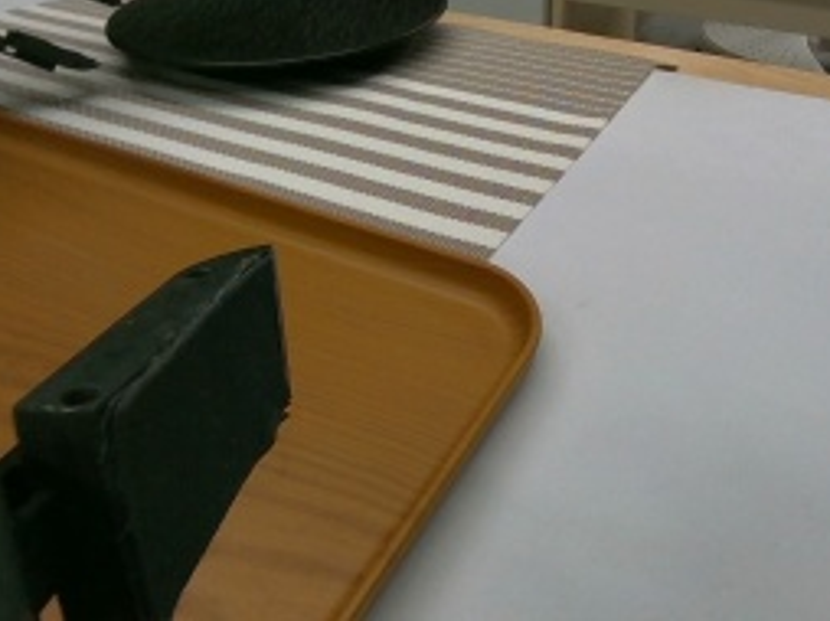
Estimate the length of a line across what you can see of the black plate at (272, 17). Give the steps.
Physical size ~ 20.0 cm
Edge pixels: (112, 17), (436, 17)
Size in the image = 436 - 112 = 324 px
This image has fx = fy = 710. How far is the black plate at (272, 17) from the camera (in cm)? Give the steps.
Depth = focal length * physical size / size in the image = 710 * 20.0 / 324 = 43.8 cm
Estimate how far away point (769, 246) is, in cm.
27.8
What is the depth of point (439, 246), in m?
0.254
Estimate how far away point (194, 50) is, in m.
0.423
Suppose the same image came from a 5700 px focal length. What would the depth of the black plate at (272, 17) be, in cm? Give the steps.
Depth = focal length * physical size / size in the image = 5700 * 20.0 / 324 = 351.9 cm
